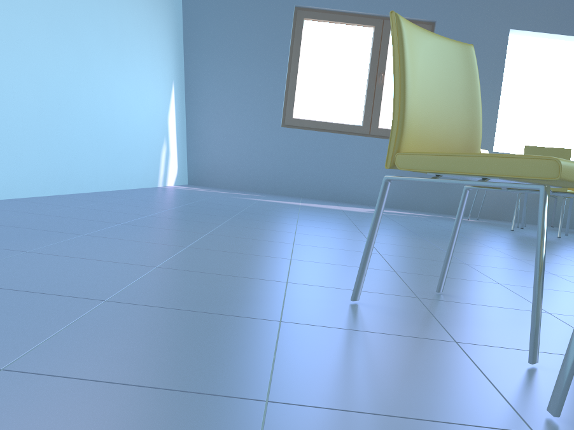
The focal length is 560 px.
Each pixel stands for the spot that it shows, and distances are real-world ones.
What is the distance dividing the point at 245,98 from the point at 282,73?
463mm

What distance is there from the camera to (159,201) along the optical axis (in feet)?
11.7

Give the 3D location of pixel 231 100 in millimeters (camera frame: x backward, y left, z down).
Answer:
(-5902, 583, -1203)

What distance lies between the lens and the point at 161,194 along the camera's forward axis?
4173mm

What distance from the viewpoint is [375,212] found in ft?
4.33

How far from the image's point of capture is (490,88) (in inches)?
228

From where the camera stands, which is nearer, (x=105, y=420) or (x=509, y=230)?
(x=105, y=420)

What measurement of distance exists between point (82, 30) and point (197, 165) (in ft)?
9.12

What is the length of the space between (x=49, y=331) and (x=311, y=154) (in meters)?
5.10

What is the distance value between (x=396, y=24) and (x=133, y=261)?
0.93 meters

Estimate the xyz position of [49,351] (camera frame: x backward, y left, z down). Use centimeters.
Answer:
(-84, 35, 20)

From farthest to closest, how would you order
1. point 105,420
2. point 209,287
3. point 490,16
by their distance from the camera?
1. point 490,16
2. point 209,287
3. point 105,420

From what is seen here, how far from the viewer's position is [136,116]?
427 cm

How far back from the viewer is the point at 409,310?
1350 mm

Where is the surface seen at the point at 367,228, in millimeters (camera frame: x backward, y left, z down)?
(-3361, -481, 78)

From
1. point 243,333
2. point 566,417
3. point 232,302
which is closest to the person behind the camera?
point 566,417

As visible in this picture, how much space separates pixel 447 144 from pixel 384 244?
4.09 ft

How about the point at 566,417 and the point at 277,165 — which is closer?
the point at 566,417

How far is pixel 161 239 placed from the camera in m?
2.02

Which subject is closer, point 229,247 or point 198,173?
point 229,247

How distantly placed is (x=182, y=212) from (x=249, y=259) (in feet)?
4.36

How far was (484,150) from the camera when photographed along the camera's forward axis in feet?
18.0

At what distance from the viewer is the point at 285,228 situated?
9.36 ft
